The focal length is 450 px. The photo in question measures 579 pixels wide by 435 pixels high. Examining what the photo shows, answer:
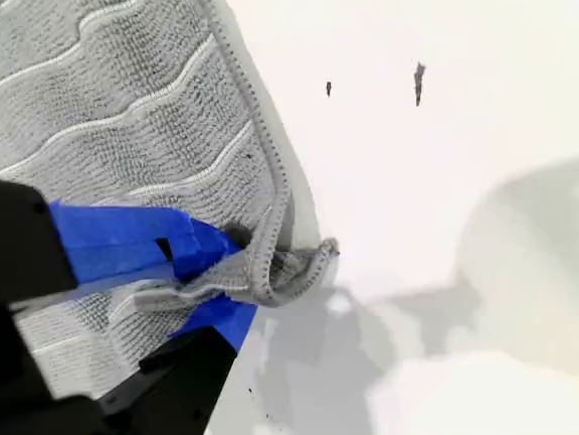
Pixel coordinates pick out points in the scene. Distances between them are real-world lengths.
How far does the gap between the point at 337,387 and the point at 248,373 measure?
3.3 centimetres

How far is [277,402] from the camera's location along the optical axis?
0.163 metres

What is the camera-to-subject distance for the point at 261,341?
0.158 meters

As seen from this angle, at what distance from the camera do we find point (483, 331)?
12.8cm

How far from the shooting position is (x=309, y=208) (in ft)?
0.454

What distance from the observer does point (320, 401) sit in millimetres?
156

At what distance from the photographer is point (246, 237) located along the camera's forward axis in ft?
0.458

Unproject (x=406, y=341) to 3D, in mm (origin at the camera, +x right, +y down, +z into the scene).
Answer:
(36, 38, 138)

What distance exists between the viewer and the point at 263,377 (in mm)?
162

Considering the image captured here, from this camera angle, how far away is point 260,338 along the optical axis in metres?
0.158

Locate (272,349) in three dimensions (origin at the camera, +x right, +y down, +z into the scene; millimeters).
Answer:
(-6, 46, 157)

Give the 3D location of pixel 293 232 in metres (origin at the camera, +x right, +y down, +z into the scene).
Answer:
(0.001, 0.005, 0.142)

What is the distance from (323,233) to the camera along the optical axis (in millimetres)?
139
